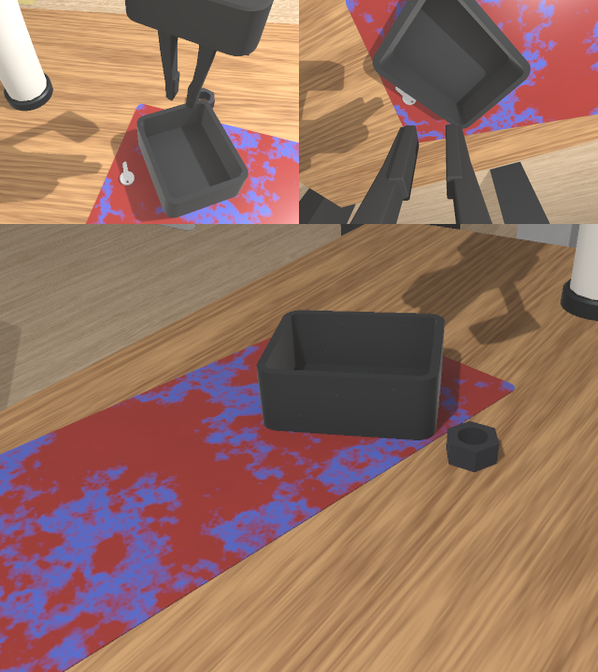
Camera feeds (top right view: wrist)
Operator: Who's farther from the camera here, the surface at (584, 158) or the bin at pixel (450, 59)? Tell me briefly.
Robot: The surface at (584, 158) lies farther out.
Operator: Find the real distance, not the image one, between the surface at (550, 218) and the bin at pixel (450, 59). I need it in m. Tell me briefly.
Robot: I'd say 2.567 m.
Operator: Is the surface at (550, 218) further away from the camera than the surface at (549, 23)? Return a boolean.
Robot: true
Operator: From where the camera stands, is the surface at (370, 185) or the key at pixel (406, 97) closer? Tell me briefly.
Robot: The key at pixel (406, 97) is the nearer one.
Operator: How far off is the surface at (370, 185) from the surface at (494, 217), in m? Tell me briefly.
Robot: About 2.017 m apart.
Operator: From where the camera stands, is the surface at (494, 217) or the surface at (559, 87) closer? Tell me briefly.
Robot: The surface at (559, 87) is closer to the camera.
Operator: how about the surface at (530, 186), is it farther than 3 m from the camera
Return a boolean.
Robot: false
